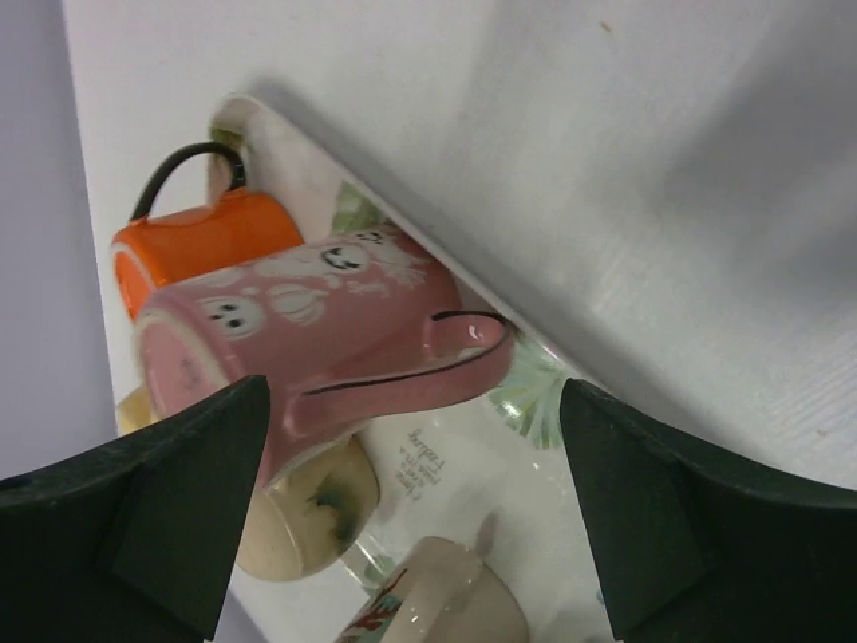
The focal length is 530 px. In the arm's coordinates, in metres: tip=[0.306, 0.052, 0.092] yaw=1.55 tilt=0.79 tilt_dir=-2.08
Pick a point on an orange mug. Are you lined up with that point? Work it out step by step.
Orange mug: at (180, 247)
Going straight down, the gripper lands at: (573, 280)
Error right in the image ≈ -0.185 m
Error up in the image ≈ -0.016 m (measured in the arm's xy plane; from this camera angle, the point appears above the landing spot)
Image right, in the arm's axes = (cos(yaw), sin(yaw)) = (cos(1.55), sin(1.55)) = (0.021, 1.000)
Image up, in the arm's axes = (-sin(yaw), cos(yaw)) = (-1.000, 0.021)
Move = error right · image right + error up · image up = -0.185 · (0.021, 1.000) + (-0.016) · (-1.000, 0.021) = (0.012, -0.185) m
Target = tip + move = (0.306, 0.052) + (0.012, -0.185) = (0.318, -0.133) m
Distance to move = √(0.012² + (-0.185)²) = 0.185 m
Lined up (within 0.02 m)? 0.185 ≥ 0.02, so no
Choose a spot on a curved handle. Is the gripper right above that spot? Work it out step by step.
Curved handle: at (445, 381)
Going straight down, the gripper lands at: (573, 280)
Error right in the image ≈ -0.014 m
Error up in the image ≈ -0.022 m
Image right, in the arm's axes = (cos(yaw), sin(yaw)) = (cos(1.55), sin(1.55)) = (0.021, 1.000)
Image up, in the arm's axes = (-sin(yaw), cos(yaw)) = (-1.000, 0.021)
Move = error right · image right + error up · image up = -0.014 · (0.021, 1.000) + (-0.022) · (-1.000, 0.021) = (0.022, -0.014) m
Target = tip + move = (0.306, 0.052) + (0.022, -0.014) = (0.328, 0.038) m
Distance to move = √(0.022² + (-0.014)²) = 0.026 m
Lined up (within 0.02 m)? 0.026 ≥ 0.02, so no
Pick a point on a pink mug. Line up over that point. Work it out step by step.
Pink mug: at (355, 327)
Going straight down, the gripper lands at: (573, 280)
Error right in the image ≈ -0.053 m
Error up in the image ≈ -0.013 m
Image right, in the arm's axes = (cos(yaw), sin(yaw)) = (cos(1.55), sin(1.55)) = (0.021, 1.000)
Image up, in the arm's axes = (-sin(yaw), cos(yaw)) = (-1.000, 0.021)
Move = error right · image right + error up · image up = -0.053 · (0.021, 1.000) + (-0.013) · (-1.000, 0.021) = (0.012, -0.053) m
Target = tip + move = (0.306, 0.052) + (0.012, -0.053) = (0.318, -0.001) m
Distance to move = √(0.012² + (-0.053)²) = 0.054 m
Already lined up (within 0.02 m)? 0.054 ≥ 0.02, so no
